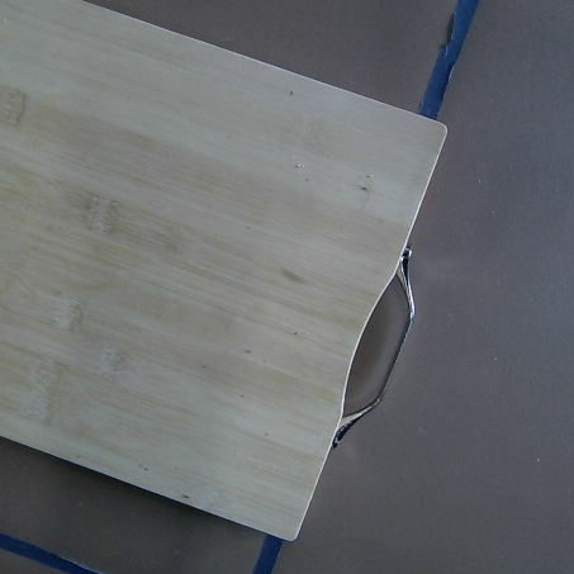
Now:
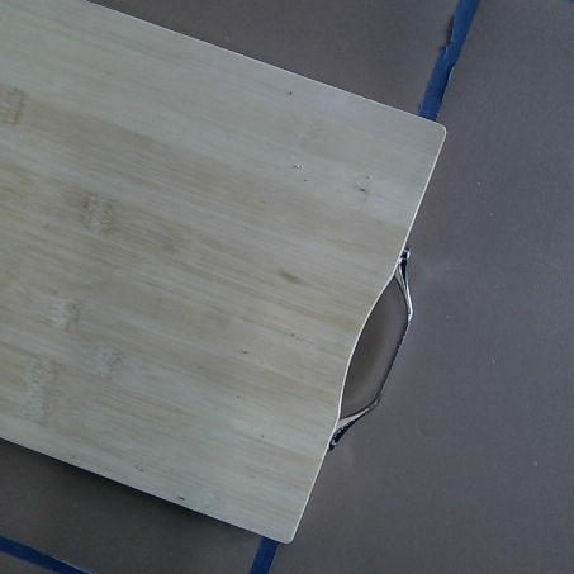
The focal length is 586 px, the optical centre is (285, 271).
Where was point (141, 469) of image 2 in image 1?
[145, 468]
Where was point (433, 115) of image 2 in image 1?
[434, 114]
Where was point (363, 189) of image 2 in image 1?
[364, 188]
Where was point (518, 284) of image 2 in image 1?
[520, 282]
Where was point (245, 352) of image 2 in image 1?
[248, 352]
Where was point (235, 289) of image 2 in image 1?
[237, 289]
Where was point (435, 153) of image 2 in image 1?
[436, 152]
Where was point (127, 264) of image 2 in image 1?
[130, 264]
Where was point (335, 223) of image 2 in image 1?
[336, 222]
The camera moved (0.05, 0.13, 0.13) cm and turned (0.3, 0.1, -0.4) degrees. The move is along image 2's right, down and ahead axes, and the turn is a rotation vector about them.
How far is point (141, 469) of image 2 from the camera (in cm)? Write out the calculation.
Same point in image 1: (145, 468)
Lens distortion: small
Without the rotation = (145, 468) rotated by (-0.3, -0.1, 0.4) degrees = (142, 471)
Shift in y = 471 - 469 = 2 px, too small to triangulate
Depth ≈ 32.3 cm
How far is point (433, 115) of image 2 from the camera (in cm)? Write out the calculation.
Same point in image 1: (434, 114)
Lens distortion: small
Without the rotation = (434, 114) rotated by (-0.3, -0.1, 0.4) degrees = (434, 118)
Shift in y = 118 - 115 = 3 px, too small to triangulate
Depth ≈ 30.9 cm
